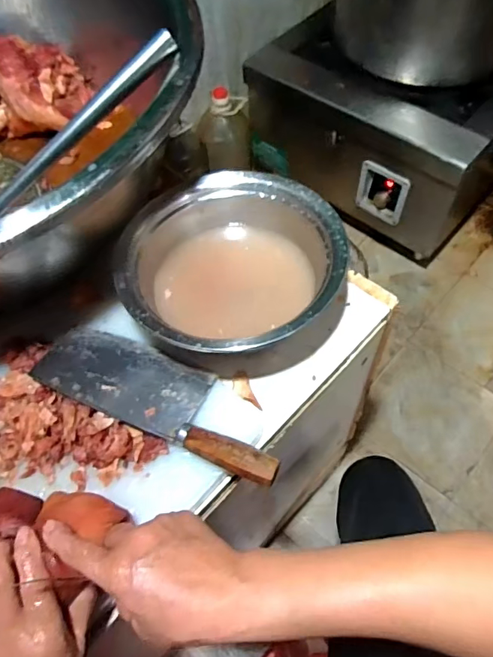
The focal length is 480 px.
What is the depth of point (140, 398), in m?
0.483
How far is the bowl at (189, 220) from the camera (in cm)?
56.5
